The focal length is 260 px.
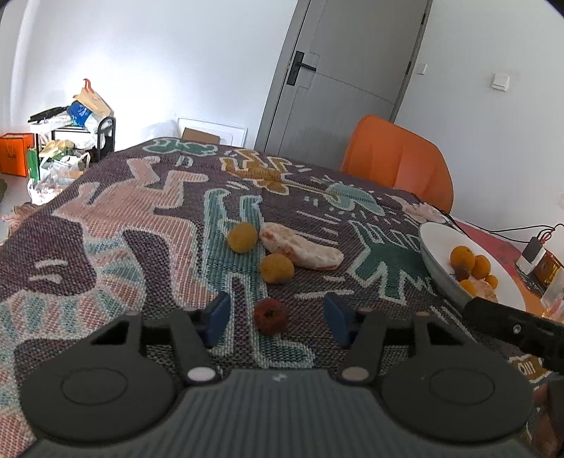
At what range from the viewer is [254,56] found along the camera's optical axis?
133.3cm

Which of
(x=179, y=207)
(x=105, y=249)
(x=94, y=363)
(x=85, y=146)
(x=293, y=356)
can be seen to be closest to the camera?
(x=94, y=363)

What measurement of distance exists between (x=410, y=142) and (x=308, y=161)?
98.5cm

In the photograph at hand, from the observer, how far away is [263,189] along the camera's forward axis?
358 millimetres

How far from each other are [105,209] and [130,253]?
2.99 inches

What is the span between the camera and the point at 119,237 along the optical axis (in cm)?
20.1

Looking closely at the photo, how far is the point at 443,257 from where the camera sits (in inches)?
13.11

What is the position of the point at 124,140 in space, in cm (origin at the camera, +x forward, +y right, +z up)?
(151.3, -107.2, 66.3)

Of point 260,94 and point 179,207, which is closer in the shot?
point 179,207

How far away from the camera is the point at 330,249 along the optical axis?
10.36 inches

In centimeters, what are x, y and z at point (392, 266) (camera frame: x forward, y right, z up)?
(28.8, 13.5, -3.6)

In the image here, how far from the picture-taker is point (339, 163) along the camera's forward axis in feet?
5.852

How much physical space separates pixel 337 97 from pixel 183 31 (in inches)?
43.24

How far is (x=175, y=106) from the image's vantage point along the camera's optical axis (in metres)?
1.452

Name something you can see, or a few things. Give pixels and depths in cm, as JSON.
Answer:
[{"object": "small dark red fruit", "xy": [270, 315], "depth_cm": 17.1}]

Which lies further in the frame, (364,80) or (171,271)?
(364,80)

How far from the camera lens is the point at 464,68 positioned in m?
0.934

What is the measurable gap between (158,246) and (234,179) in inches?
7.23
